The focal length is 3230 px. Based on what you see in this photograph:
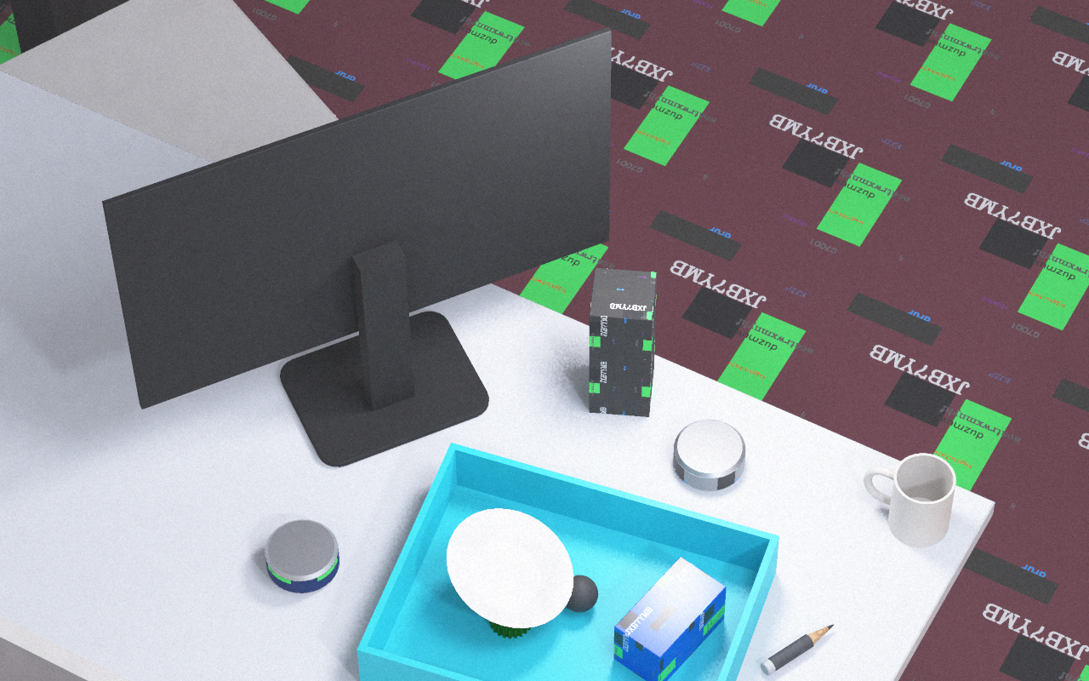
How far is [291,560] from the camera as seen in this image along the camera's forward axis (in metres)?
3.72

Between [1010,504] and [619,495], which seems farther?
[1010,504]

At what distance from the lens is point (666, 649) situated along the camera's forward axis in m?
3.60

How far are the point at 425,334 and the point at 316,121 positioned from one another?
0.59 metres

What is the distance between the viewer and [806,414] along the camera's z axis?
4690 mm

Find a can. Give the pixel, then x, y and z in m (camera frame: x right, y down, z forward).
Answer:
(302, 556), at (-0.279, 0.249, 3.721)

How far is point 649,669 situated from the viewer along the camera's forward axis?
3628mm

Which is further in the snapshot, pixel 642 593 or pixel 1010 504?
pixel 1010 504

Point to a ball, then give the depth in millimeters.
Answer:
(583, 594), 3679 millimeters

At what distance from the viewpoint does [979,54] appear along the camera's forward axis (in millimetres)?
5111

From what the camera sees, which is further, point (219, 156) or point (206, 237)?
point (219, 156)

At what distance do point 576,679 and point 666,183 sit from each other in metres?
1.45

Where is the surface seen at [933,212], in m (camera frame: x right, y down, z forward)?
(0.593, -0.195, 4.917)

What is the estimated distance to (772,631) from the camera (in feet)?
12.12

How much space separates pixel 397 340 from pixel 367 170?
288mm

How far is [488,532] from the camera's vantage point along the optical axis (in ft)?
12.12

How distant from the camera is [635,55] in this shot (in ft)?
16.79

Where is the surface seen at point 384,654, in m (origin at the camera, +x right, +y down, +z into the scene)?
(-0.179, 0.349, 3.594)

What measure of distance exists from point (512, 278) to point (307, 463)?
105.7 cm
